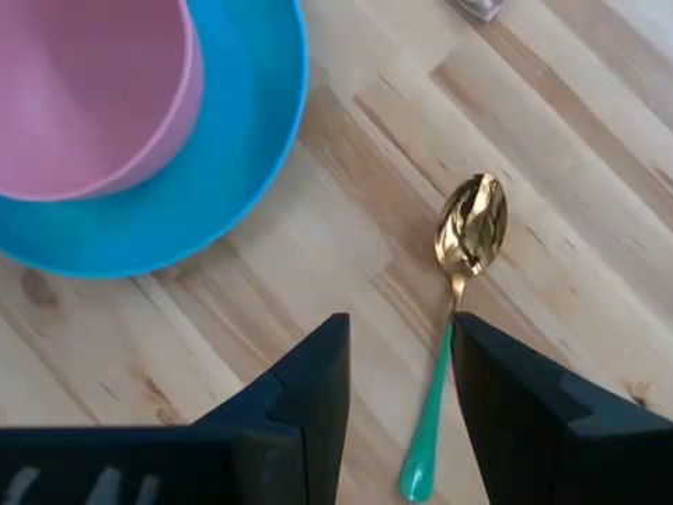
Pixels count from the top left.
Q1. Is 'go left' good advice for getting the gripper to the spoon at (474, 211), judging by the camera view?
A1. No.

Q2. If a gradient fades the image to black at its bottom edge, which of the spoon at (474, 211) or the green handle at (418, 470) would be dimmed more?
A2. The green handle.

